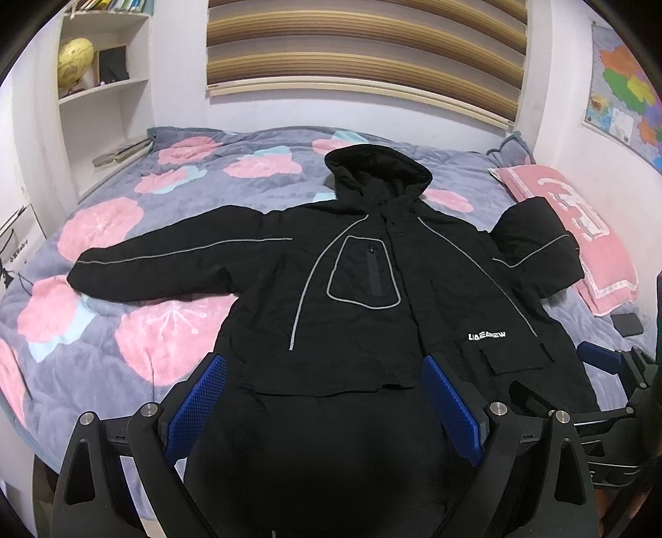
Q1. How far away does the spot at (481, 205) sit from the point where this was shot? (Unit: cm) Roughly is fine.
A1. 64

Q2. Roughly how far is the bed near (123, 331) from the black hooded jacket near (351, 297) in the actual scene? (Unit: cm) Roughly is fine.
A2. 33

Q3. Please report the distance between the lens and the black hooded jacket near (351, 297). (Unit: cm) Roughly is fine.
A3. 34

Q4. Say how far the spot at (364, 313) is from the spot at (544, 330). (Unit: cm) Roughly is fine.
A4. 31

Q5. Let me know the depth of the bed near (123, 331). (Unit: cm) Roughly is fine.
A5. 27

